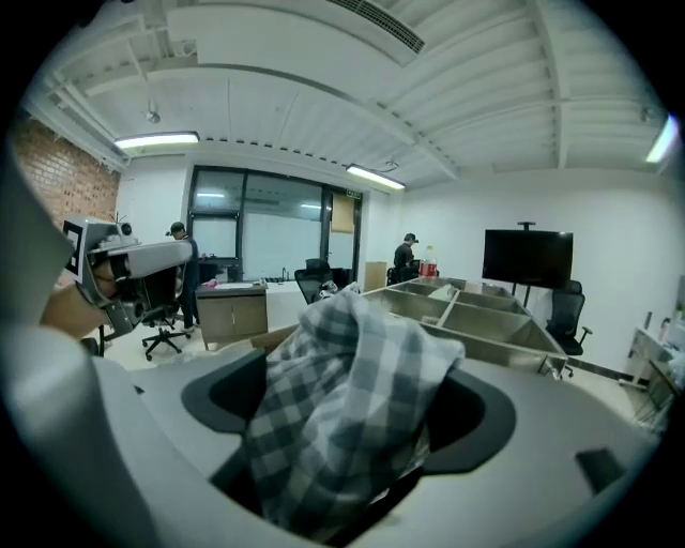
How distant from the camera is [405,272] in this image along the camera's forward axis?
202.5cm

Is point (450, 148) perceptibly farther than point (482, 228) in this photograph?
No

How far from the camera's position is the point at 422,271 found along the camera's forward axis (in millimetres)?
705

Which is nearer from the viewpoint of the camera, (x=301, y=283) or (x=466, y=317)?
(x=466, y=317)

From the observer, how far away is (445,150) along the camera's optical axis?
1917mm

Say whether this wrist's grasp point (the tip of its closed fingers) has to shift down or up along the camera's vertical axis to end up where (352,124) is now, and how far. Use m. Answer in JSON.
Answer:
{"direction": "up", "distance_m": 2.035}

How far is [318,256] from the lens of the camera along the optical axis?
349.7 cm

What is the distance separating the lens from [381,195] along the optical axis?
11.568 ft

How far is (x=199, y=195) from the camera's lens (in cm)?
220.2

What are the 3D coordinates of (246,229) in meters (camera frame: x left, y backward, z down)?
(1.744, -2.694, -0.790)

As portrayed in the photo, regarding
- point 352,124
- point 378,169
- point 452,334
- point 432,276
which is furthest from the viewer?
point 378,169

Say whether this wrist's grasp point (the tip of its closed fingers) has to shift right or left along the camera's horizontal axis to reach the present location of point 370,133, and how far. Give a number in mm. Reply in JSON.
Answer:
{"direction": "right", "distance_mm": 434}

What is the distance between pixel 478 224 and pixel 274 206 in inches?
147.69

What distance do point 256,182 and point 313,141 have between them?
1.333m

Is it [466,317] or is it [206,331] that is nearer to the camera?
[466,317]

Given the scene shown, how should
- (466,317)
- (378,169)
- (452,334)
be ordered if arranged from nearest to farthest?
(452,334), (466,317), (378,169)

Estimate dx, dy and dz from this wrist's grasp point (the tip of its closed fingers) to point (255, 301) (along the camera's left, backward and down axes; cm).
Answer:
(97.7, -160.7, 28.2)

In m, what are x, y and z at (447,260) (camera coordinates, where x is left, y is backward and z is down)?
(-2.051, -2.763, -0.223)

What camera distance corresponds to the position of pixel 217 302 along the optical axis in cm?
150.4

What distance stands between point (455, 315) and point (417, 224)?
3.420m

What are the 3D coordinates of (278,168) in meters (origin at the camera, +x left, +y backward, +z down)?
(1.156, -2.598, -1.933)

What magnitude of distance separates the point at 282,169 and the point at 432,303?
329.2 cm

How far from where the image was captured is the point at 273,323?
7.797 feet

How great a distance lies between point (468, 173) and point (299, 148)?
3.050m

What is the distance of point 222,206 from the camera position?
2.425m

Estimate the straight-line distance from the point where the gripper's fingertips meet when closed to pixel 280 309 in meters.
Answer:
2.551

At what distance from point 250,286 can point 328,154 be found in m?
2.554
